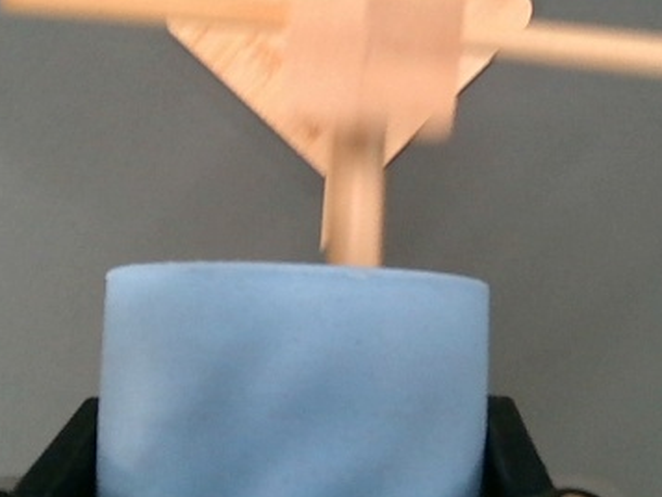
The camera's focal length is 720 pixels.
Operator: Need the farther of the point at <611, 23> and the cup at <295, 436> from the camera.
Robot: The point at <611, 23>
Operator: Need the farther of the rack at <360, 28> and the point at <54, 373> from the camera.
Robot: The point at <54, 373>
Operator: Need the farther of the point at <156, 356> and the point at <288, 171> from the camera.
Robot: The point at <288, 171>
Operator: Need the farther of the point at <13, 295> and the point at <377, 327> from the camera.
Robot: The point at <13, 295>
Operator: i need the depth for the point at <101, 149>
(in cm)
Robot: 44.6 cm
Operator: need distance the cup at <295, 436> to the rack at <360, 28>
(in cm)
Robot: 5.9 cm
